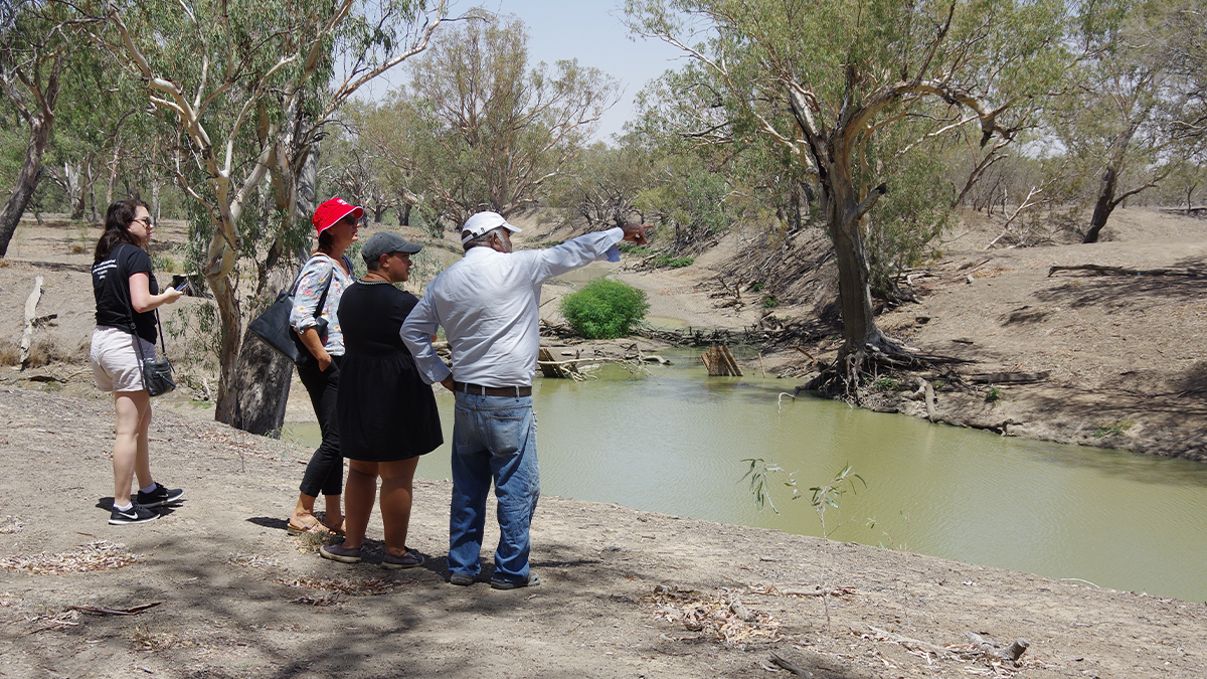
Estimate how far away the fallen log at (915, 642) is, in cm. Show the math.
Opposite edges: (867, 628), (954, 654)
True size ≈ 32.4 cm
Apparent size = √((954 − 867)² + (654 − 628)²) = 91 px
Focal length ≈ 840 px
Depth = focal length × true size ÷ apparent size = 840 × 32.4 ÷ 91 = 299.1 cm
